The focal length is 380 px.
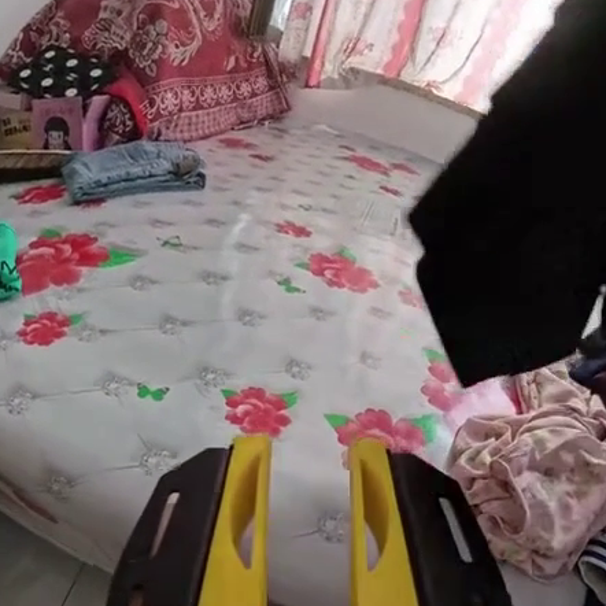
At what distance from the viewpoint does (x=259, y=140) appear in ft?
5.721

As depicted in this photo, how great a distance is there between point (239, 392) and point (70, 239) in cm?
54.5

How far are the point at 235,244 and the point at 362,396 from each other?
1.532ft

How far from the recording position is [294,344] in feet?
2.004

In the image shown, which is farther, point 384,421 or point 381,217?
point 381,217

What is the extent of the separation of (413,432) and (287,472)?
205mm

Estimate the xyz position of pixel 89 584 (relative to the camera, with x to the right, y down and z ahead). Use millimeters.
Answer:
(-676, 784, 833)

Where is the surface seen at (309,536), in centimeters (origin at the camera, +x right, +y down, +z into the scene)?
(0.5, 23.7, 34.4)

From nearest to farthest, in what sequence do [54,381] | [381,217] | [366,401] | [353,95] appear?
[54,381] < [366,401] < [381,217] < [353,95]

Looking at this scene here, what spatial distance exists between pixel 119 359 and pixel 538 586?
63.9 centimetres

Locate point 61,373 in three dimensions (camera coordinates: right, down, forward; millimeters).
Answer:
(-325, 72, 457)

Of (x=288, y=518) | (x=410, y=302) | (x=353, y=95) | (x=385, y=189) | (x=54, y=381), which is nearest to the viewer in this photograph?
(x=288, y=518)

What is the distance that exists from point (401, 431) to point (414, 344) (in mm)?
223

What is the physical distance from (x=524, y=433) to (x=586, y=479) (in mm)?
115

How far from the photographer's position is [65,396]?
426mm

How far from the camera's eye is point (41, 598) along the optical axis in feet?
2.478

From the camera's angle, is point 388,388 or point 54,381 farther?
point 388,388

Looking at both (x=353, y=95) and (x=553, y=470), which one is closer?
(x=553, y=470)

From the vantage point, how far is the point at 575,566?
348mm

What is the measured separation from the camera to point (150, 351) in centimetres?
53.2

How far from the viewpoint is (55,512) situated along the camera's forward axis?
353mm

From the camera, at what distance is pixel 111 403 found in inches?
17.13

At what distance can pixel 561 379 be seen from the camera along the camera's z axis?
643 millimetres
